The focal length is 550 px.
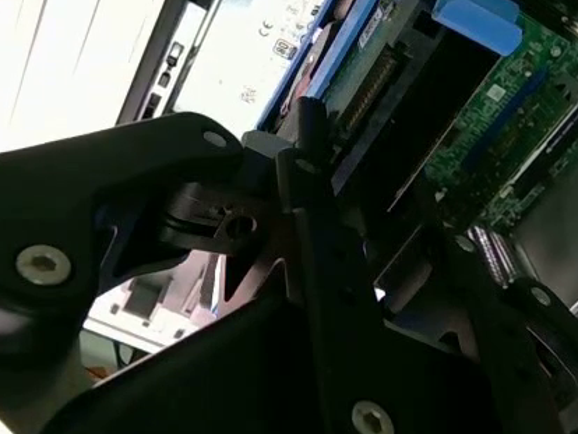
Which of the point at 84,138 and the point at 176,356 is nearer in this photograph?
the point at 176,356

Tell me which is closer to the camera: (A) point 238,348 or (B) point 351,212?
(A) point 238,348

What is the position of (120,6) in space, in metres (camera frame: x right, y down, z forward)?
(-0.139, -0.175, 0.454)

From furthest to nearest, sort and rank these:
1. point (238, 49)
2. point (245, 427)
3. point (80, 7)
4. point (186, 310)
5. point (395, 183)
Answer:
point (186, 310), point (80, 7), point (238, 49), point (395, 183), point (245, 427)

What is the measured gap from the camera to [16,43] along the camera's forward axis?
0.478 metres

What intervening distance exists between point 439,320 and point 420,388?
0.096 feet

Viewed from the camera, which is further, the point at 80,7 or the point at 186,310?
the point at 186,310

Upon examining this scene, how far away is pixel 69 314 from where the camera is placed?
0.224 ft

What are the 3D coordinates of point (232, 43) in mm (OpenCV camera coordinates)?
(-31, -96, 305)

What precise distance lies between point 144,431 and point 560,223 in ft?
1.553

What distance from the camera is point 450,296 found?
108mm

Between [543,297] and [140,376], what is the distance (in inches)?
3.48

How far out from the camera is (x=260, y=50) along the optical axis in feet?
1.005

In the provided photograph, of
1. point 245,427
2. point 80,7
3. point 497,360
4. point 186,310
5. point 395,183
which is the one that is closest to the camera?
point 245,427

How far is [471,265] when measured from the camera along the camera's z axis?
115 mm

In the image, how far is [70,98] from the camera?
503mm

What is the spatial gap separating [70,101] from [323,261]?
47.7cm

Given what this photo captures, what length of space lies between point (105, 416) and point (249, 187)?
5.8 centimetres

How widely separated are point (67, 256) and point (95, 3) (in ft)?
1.449

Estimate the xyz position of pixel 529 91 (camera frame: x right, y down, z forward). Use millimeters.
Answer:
(197, -103, 439)

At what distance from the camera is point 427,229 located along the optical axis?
128 mm

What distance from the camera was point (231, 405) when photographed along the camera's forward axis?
0.070m

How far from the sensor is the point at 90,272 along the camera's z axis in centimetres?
7.3
